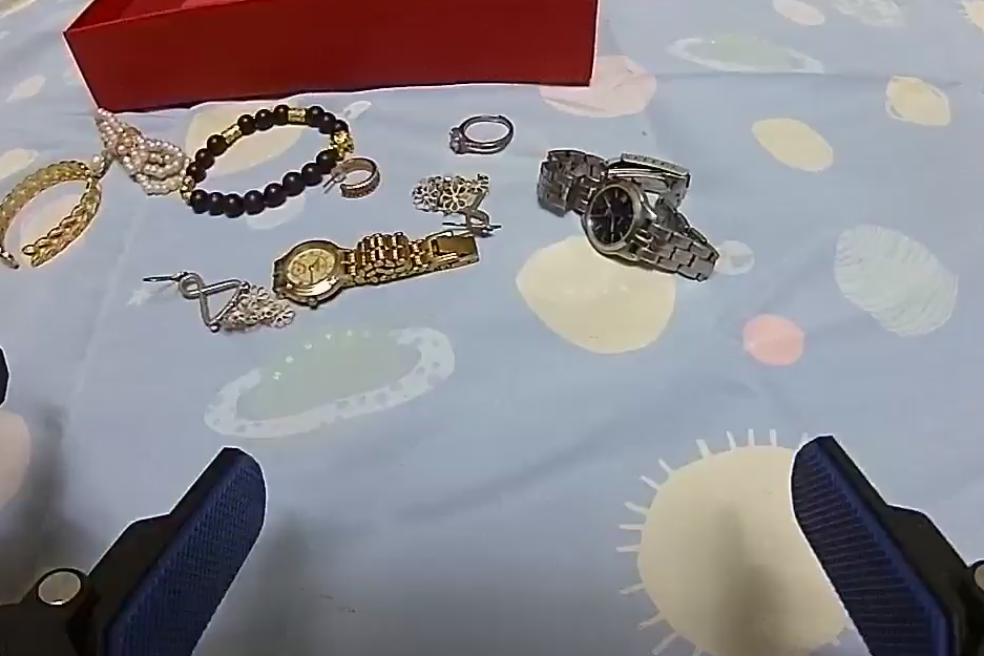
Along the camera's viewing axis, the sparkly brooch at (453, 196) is 22.0 cm out.
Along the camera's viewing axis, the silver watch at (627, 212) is 19.7 cm out.
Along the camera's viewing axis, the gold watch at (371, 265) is 19.7 cm out.
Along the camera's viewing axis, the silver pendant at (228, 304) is 19.3 cm out.
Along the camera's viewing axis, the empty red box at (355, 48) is 24.6 cm out.
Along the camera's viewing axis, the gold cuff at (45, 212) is 22.4 cm out.
